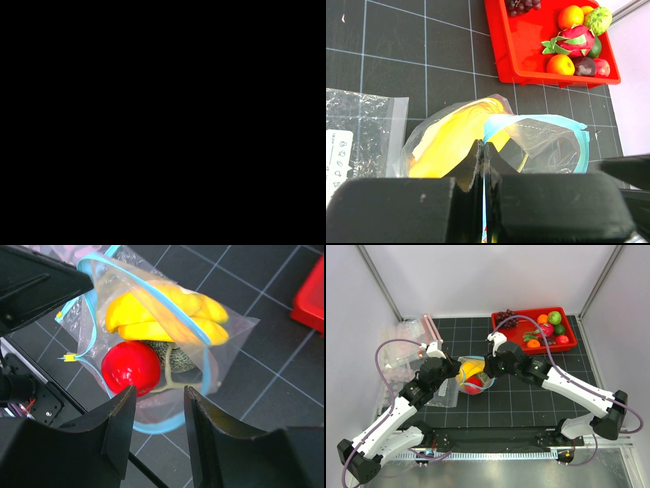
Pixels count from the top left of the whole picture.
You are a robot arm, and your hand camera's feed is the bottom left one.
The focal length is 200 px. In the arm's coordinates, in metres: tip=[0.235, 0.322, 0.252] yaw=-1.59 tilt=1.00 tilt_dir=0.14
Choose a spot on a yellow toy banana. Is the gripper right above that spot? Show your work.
Yellow toy banana: at (162, 315)
Where the gripper would land: (190, 389)
Gap right in the picture ≈ -0.005 m
Gap up in the picture ≈ 0.070 m
Picture right, in the arm's axes = (cos(yaw), sin(yaw)) = (cos(-1.59), sin(-1.59)) = (-0.019, -1.000)
Picture up, in the arm's axes = (-sin(yaw), cos(yaw)) = (1.000, -0.019)
Move = gap right · picture right + gap up · picture up = -0.005 · (-0.019, -1.000) + 0.070 · (1.000, -0.019) = (0.070, 0.004) m
Goal = tip + move = (0.235, 0.322) + (0.070, 0.004) = (0.305, 0.326) m
Length of the move = √(0.070² + 0.004²) = 0.070 m
Lined up (within 0.02 m)? 0.070 ≥ 0.02, so no
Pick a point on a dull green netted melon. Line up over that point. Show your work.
Dull green netted melon: at (175, 358)
Where the gripper would land: (190, 389)
Gap right in the picture ≈ -0.011 m
Gap up in the picture ≈ 0.045 m
Picture right, in the arm's axes = (cos(yaw), sin(yaw)) = (cos(-1.59), sin(-1.59)) = (-0.019, -1.000)
Picture up, in the arm's axes = (-sin(yaw), cos(yaw)) = (1.000, -0.019)
Move = gap right · picture right + gap up · picture up = -0.011 · (-0.019, -1.000) + 0.045 · (1.000, -0.019) = (0.045, 0.010) m
Goal = tip + move = (0.235, 0.322) + (0.045, 0.010) = (0.280, 0.332) m
Length of the move = √(0.045² + 0.010²) = 0.046 m
Lined up to begin with (within 0.02 m)? 0.046 ≥ 0.02, so no
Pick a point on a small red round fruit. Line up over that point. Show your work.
Small red round fruit: at (131, 366)
Where the gripper would land: (190, 389)
Gap right in the picture ≈ -0.052 m
Gap up in the picture ≈ 0.027 m
Picture right, in the arm's axes = (cos(yaw), sin(yaw)) = (cos(-1.59), sin(-1.59)) = (-0.019, -1.000)
Picture up, in the arm's axes = (-sin(yaw), cos(yaw)) = (1.000, -0.019)
Move = gap right · picture right + gap up · picture up = -0.052 · (-0.019, -1.000) + 0.027 · (1.000, -0.019) = (0.028, 0.051) m
Goal = tip + move = (0.235, 0.322) + (0.028, 0.051) = (0.263, 0.373) m
Length of the move = √(0.028² + 0.051²) = 0.058 m
Lined up to begin with (within 0.02 m)? 0.058 ≥ 0.02, so no
